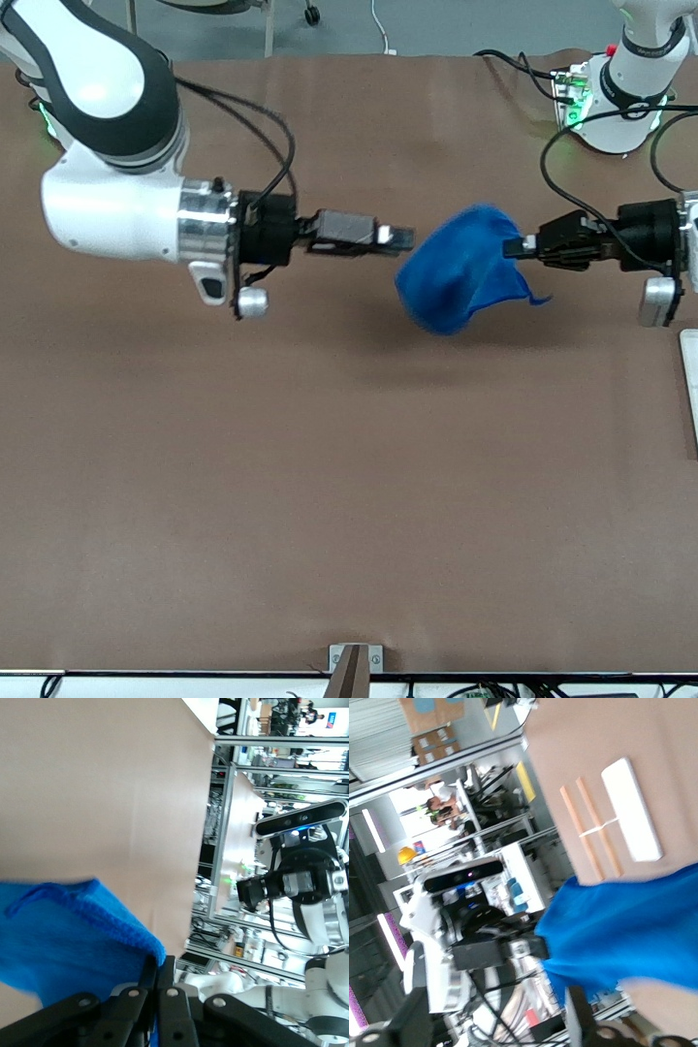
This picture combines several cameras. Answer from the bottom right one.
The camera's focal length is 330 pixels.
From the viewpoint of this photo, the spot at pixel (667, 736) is 603 millimeters away.
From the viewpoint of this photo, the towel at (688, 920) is 318 millimeters away.
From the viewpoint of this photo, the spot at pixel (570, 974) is 338 millimeters away.
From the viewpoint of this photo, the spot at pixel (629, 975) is 322 millimeters away.
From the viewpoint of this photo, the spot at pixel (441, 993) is 388 millimeters away.
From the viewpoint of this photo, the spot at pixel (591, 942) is 333 millimeters away.
